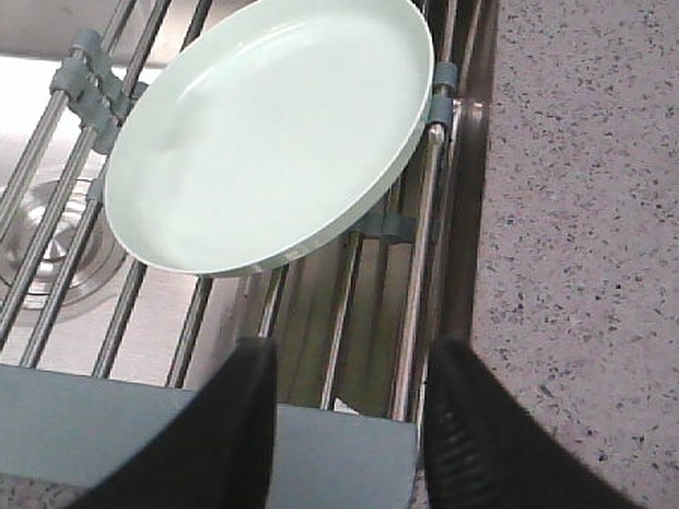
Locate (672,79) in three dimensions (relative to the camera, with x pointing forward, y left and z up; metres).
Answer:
(0.300, -0.136, 0.072)

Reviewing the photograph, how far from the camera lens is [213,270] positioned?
0.310m

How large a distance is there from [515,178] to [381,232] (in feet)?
0.229

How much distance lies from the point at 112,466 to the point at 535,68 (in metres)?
0.225

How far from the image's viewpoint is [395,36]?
355mm

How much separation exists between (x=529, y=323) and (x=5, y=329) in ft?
0.703

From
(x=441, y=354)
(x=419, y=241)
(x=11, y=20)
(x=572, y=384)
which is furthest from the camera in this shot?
(x=11, y=20)

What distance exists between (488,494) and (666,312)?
0.194m

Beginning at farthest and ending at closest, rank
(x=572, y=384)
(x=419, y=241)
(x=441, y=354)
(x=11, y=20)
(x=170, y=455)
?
1. (x=11, y=20)
2. (x=419, y=241)
3. (x=572, y=384)
4. (x=441, y=354)
5. (x=170, y=455)

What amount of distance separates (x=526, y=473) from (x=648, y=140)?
23.8 centimetres

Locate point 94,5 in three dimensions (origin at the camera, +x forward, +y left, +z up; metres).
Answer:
(0.541, 0.180, 0.183)

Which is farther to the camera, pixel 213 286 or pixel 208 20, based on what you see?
pixel 208 20

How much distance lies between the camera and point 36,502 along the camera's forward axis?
0.818 feet

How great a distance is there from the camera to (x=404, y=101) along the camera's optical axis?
328 millimetres

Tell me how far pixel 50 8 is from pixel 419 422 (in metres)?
0.455

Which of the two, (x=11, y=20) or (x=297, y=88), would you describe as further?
(x=11, y=20)

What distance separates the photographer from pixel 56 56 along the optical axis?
1.969 ft

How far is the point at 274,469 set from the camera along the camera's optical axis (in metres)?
0.239

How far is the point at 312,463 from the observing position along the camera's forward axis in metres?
0.239

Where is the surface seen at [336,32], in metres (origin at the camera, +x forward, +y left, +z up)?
(0.389, 0.002, 0.119)

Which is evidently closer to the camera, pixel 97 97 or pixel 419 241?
pixel 419 241

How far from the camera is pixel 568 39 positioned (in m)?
0.319

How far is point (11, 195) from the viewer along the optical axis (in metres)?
0.334
